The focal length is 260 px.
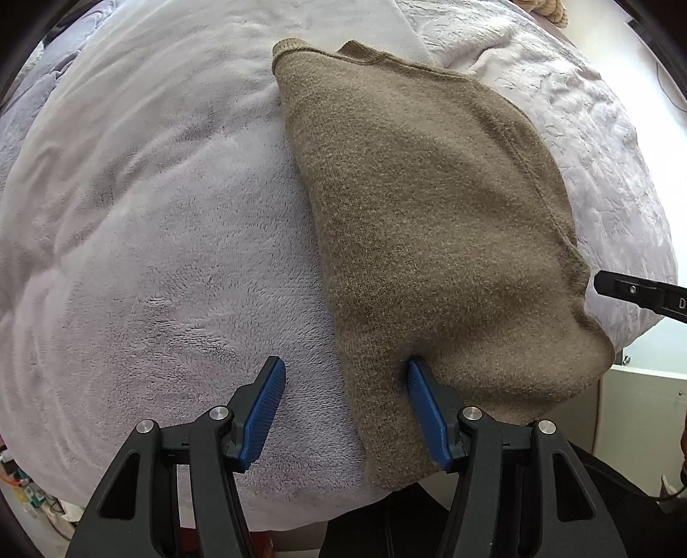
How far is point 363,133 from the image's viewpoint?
113mm

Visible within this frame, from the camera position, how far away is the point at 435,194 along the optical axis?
0.397ft

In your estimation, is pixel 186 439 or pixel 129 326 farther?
pixel 129 326

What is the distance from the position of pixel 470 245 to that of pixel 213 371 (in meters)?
0.147

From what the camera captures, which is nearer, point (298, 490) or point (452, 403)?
point (452, 403)

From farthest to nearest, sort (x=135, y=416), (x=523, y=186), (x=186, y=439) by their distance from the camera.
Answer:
(x=523, y=186) → (x=135, y=416) → (x=186, y=439)

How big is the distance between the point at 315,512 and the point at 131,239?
0.209 meters

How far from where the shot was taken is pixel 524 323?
0.420 ft

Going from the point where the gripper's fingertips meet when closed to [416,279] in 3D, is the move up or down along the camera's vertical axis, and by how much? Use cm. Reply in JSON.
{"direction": "up", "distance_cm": 3.9}

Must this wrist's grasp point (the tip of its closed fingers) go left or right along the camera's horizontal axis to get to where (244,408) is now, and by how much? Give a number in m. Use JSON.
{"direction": "left", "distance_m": 0.033}

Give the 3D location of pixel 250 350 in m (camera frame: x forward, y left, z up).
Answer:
(0.125, 0.048, -0.031)

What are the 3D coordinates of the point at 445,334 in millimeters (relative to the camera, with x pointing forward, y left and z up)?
(112, -46, -21)

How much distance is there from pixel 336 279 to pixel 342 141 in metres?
0.065

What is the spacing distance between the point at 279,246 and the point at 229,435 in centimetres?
9.6

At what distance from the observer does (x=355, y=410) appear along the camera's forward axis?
0.114 meters

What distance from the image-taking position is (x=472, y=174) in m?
0.128

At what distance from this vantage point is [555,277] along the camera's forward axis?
13.8cm

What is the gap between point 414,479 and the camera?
0.104m

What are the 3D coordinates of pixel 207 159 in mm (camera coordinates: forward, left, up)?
(139, 89, 84)

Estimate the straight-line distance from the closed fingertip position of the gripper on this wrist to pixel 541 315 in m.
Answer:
0.126

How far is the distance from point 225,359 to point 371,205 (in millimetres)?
103

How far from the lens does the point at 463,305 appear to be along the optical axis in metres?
0.113

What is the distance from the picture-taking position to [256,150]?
5.61 inches

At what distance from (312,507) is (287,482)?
0.094 ft

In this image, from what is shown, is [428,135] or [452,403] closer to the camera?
[452,403]

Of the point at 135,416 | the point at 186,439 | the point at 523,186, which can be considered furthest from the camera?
the point at 523,186

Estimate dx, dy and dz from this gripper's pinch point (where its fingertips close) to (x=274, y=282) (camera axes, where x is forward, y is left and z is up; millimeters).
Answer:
(1, 35, 38)
